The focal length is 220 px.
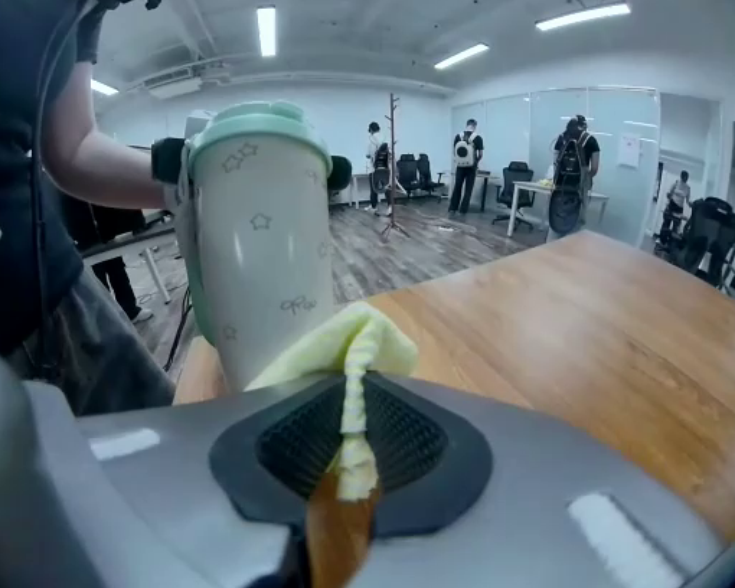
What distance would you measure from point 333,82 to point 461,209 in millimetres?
3732

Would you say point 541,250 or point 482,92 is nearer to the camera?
point 541,250

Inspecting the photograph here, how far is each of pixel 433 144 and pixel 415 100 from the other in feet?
3.749

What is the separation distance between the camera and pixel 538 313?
242mm

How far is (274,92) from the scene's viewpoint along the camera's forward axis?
9.789ft

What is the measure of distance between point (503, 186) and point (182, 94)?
6532 millimetres

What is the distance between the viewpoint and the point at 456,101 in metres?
3.813

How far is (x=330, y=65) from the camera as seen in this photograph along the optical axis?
2.762 meters

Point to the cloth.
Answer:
[355,404]

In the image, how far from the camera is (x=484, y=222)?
328.6 cm

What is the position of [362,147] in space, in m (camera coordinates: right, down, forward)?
(-0.084, -3.172, 4.091)

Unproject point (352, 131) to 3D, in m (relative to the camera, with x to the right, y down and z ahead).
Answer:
(-0.295, -3.438, 3.861)

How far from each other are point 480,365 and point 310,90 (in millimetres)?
5231

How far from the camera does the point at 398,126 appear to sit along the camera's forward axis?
4023mm

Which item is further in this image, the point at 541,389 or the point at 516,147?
the point at 516,147

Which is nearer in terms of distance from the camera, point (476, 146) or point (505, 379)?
point (505, 379)

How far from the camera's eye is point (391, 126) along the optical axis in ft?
6.598

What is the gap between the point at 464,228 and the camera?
302.7cm
